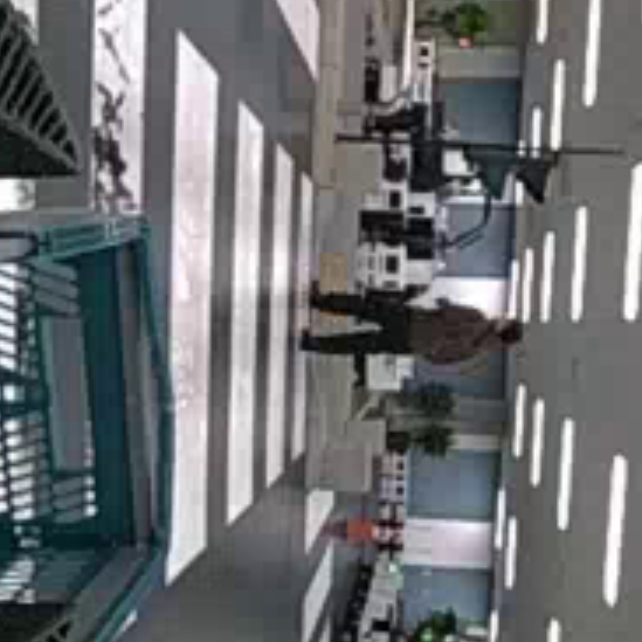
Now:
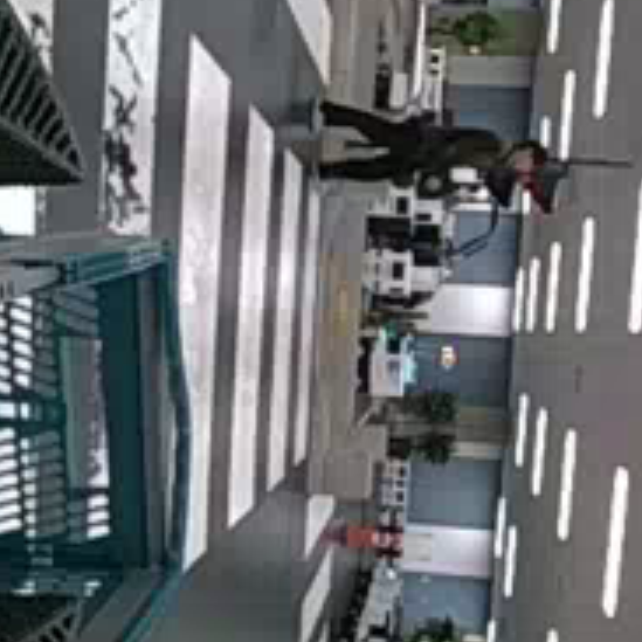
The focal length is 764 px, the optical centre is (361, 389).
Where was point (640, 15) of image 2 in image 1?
[628, 3]
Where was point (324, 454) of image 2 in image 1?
[322, 449]
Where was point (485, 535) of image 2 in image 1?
[485, 527]
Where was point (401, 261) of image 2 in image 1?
[395, 254]
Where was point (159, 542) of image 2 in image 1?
[146, 519]
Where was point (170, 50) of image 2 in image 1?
[156, 48]
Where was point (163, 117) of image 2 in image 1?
[151, 115]
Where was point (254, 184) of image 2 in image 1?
[245, 180]
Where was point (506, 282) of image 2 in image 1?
[501, 274]
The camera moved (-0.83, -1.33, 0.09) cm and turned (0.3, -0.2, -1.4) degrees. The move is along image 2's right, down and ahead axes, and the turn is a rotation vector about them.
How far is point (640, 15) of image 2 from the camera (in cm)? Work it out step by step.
Same point in image 1: (628, 3)
Lens distortion: small
With the camera's turn undone = (628, 3) rotated by (-0.3, 0.2, 1.4) degrees = (640, 14)
Shift in y = 14 - 15 = -1 px, too small to triangulate
Depth ≈ 686.3 cm
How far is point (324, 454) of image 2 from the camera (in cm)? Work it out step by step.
Same point in image 1: (322, 449)
Lens distortion: small
With the camera's turn undone = (322, 449) rotated by (-0.3, 0.2, 1.4) degrees = (323, 452)
Shift in y = 452 - 454 = -2 px, too small to triangulate
Depth ≈ 683.4 cm
